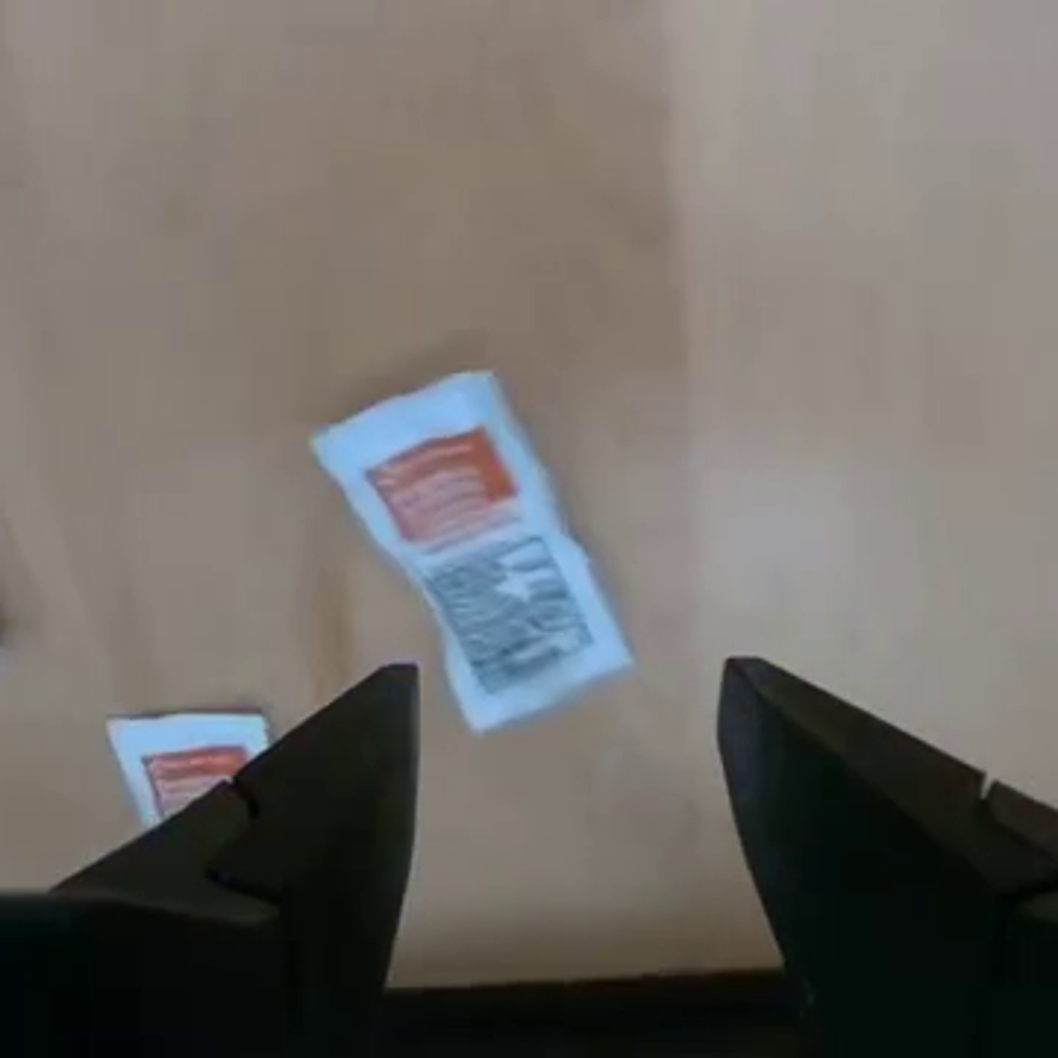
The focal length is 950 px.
Grasp planning: width of the small white packet near (x=427, y=456) in millimetres? 27 mm
Quick one: depth of the small white packet near (x=427, y=456) in millimetres? 156 mm
